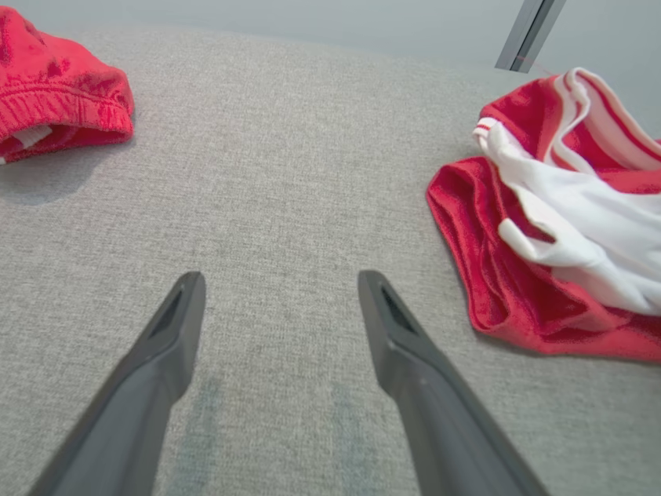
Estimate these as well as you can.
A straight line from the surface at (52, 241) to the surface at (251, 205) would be 92 mm long.
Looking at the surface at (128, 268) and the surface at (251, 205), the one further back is the surface at (251, 205).
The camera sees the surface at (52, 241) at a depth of 160 mm.
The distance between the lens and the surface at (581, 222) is 160 mm.
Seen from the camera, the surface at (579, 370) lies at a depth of 161 mm.
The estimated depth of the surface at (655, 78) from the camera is 714 mm.
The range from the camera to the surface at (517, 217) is 170 mm.
